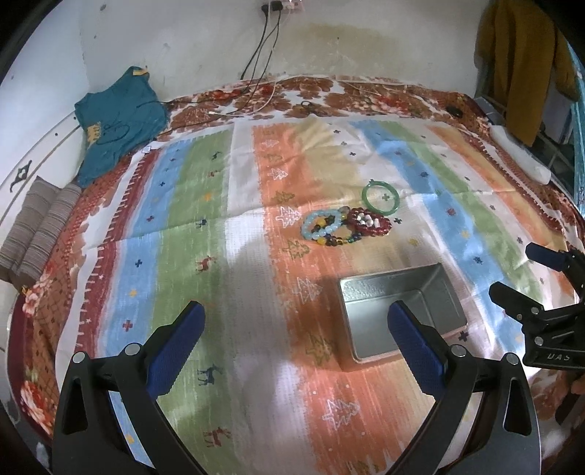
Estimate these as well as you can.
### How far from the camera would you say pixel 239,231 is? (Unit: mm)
The camera is 350mm from pixel 239,231.

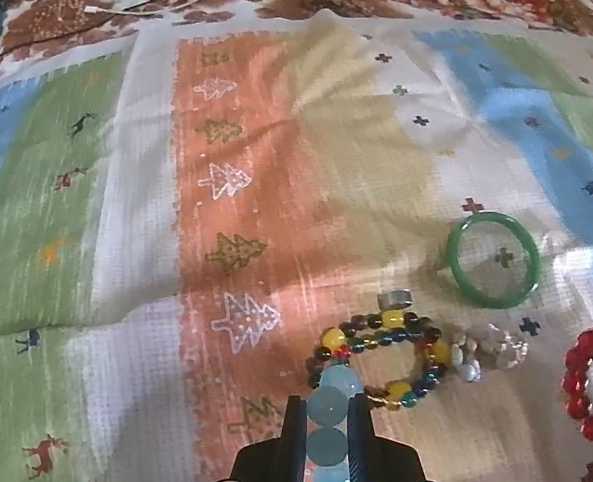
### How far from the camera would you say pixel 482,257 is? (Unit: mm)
The camera is 301mm from pixel 482,257.

